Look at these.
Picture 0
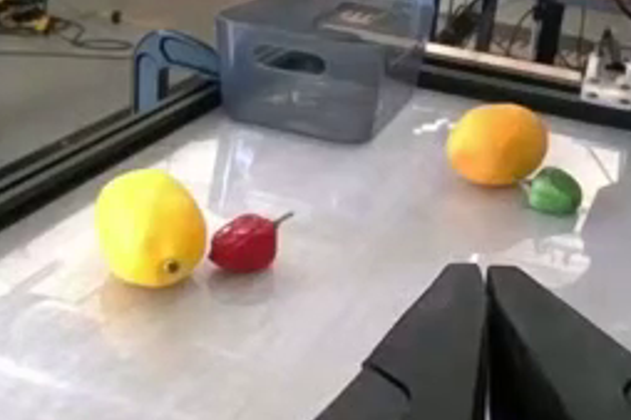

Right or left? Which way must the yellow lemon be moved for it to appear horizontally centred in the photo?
Right
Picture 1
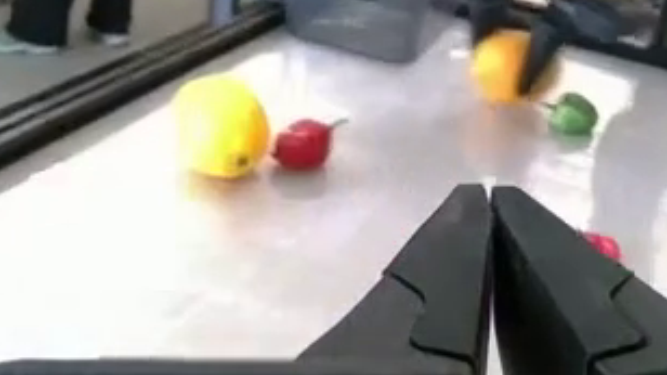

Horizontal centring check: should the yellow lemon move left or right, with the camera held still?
Right
